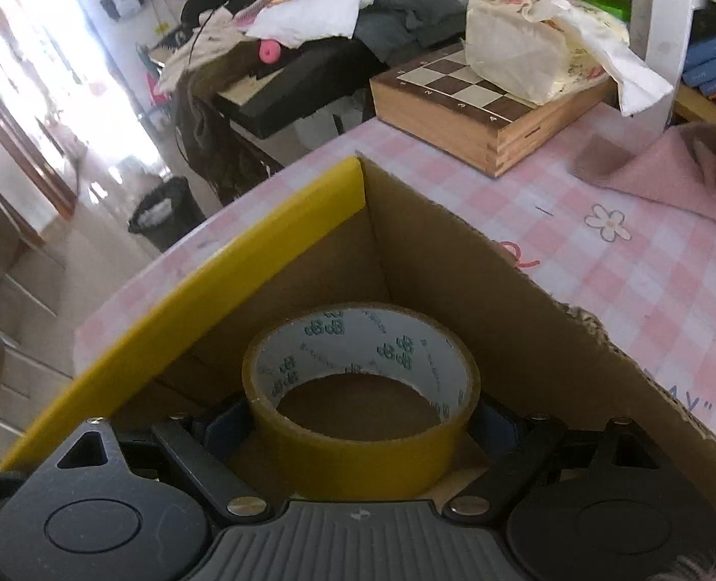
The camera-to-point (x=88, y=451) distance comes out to 6.7 cm.
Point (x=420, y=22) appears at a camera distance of 38.7 cm.
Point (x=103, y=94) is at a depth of 182.3 cm.
